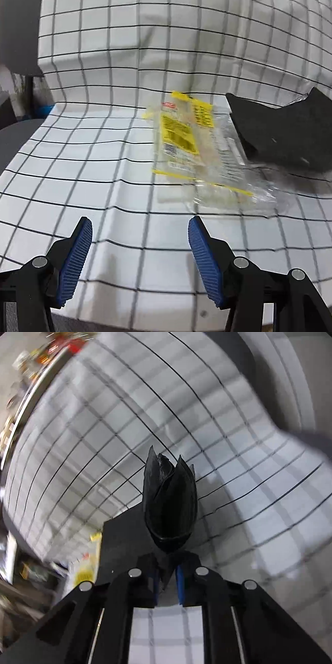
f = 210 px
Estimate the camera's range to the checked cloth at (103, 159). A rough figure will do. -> 263 millimeters
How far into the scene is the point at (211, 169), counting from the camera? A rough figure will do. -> 229 millimeters
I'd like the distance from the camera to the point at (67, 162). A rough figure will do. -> 258 millimeters
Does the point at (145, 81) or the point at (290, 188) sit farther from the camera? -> The point at (145, 81)
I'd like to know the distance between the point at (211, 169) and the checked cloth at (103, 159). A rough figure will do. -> 137 millimeters
